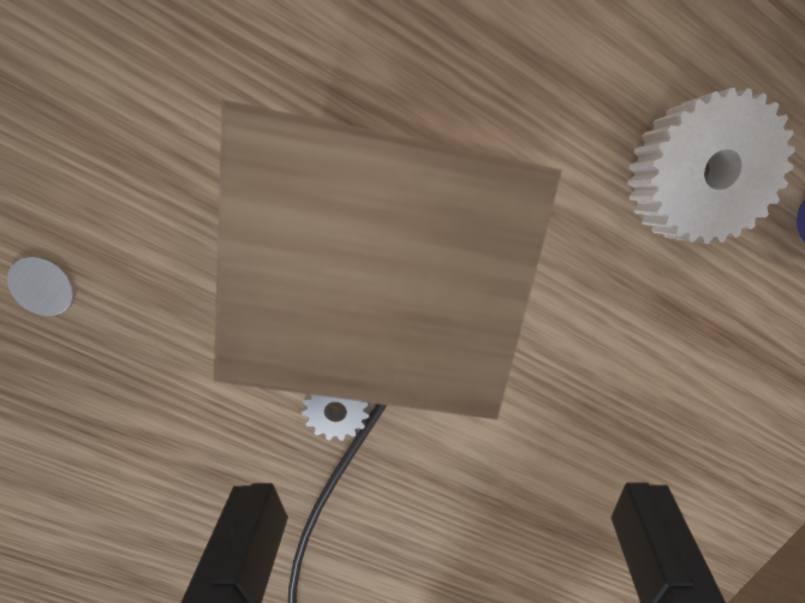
fingertip proximity the coin or the block: block
the gear located at 333,417 camera distance (meters): 0.155
the gear located at 731,169 depth along approach from the jaw tips (meters): 0.071
required lateral move for the gear located at 731,169: right
forward reach from the jaw tips to pixel 394,35 (meters): 0.085
required lateral move for the gear located at 333,417: left
gap fingertips pixel 180,250 (meters): 0.119
pixel 85,155 along-axis offset from the gripper tips (meters): 0.067
